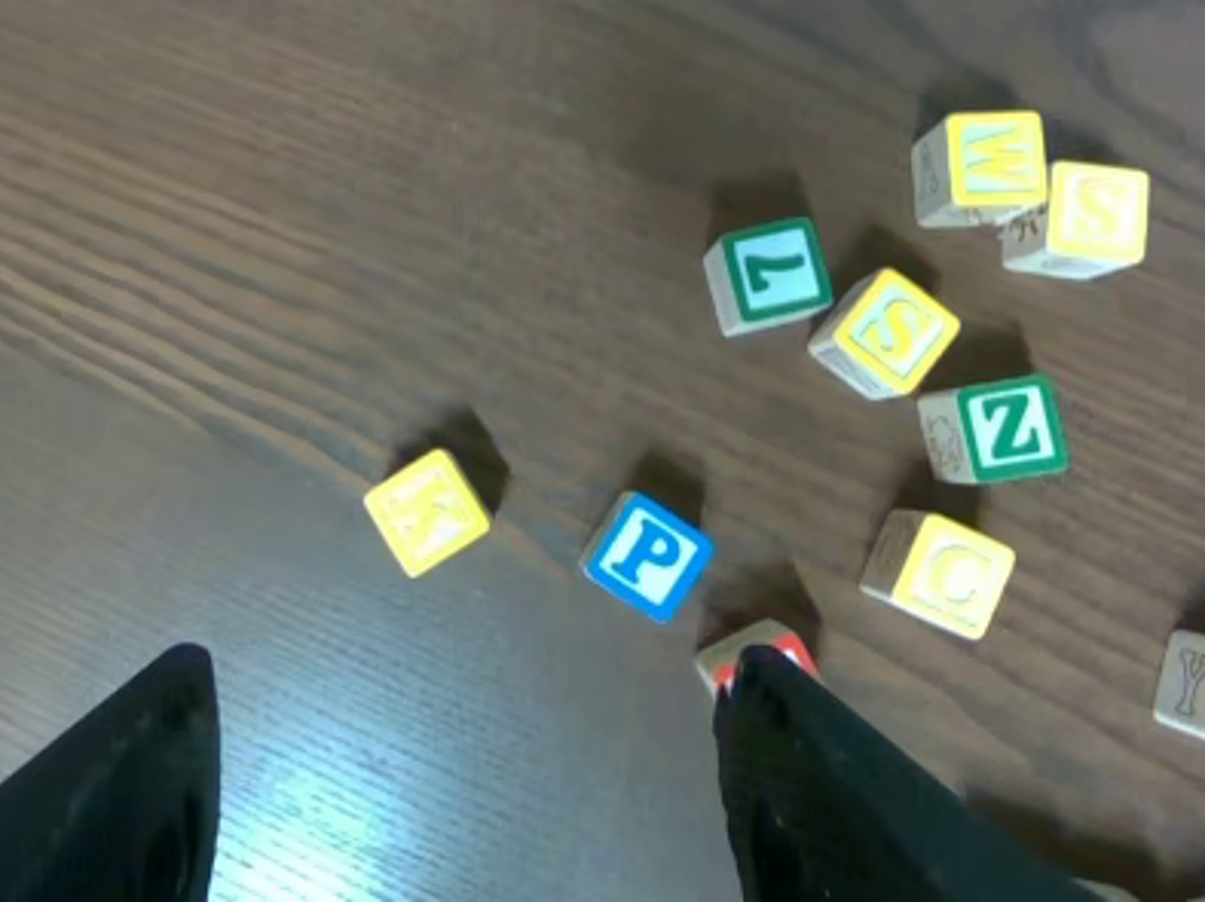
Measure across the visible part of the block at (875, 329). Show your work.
Actual span ≈ 3.4 cm
Edges: (841, 303), (928, 370)
Span in pixels = √((928 - 841)² + (370 - 303)²) = 110 px
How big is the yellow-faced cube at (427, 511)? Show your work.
Actual span ≈ 3.1 cm
Edges: (387, 537), (470, 485)
Span in pixels = √((470 - 387)² + (537 - 485)²) = 98 px
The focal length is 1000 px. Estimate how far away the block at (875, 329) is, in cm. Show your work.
Depth = focal length · actual span / span in pixels = 1000 · 3.4 / 110 = 30.9 cm
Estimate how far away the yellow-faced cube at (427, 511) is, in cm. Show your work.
Depth = focal length · actual span / span in pixels = 1000 · 3.1 / 98 = 31.6 cm
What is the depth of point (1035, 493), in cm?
33.2
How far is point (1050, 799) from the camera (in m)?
0.321
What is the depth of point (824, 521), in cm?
33.5
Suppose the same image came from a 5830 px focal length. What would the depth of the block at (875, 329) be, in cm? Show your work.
Depth = focal length · actual span / span in pixels = 5830 · 3.4 / 110 = 180.2 cm
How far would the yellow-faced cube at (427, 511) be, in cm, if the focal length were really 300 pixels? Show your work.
Depth = focal length · actual span / span in pixels = 300 · 3.1 / 98 = 9.5 cm
